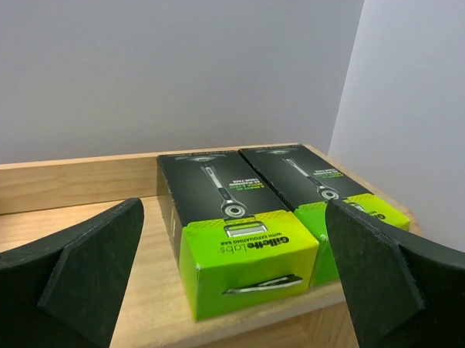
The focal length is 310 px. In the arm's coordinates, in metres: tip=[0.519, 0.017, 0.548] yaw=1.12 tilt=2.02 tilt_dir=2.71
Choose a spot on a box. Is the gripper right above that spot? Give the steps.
Box: at (245, 253)
Spot straight below the gripper: (221, 304)
Error right in the image ≈ 0.015 m
Error up in the image ≈ 0.044 m
Image right, in the arm's axes = (cos(yaw), sin(yaw)) = (cos(1.12), sin(1.12)) = (0.436, 0.900)
Image up, in the arm's axes = (-sin(yaw), cos(yaw)) = (-0.900, 0.436)
Move = error right * image right + error up * image up = 0.015 * (0.436, 0.900) + 0.044 * (-0.900, 0.436) = (-0.033, 0.033) m
New position = tip + move = (0.519, 0.017) + (-0.033, 0.033) = (0.486, 0.050) m
Length of the move = sqrt((-0.033)^2 + 0.033^2) = 0.047 m
Lined up (within 0.02 m)? 0.047 >= 0.02, so no
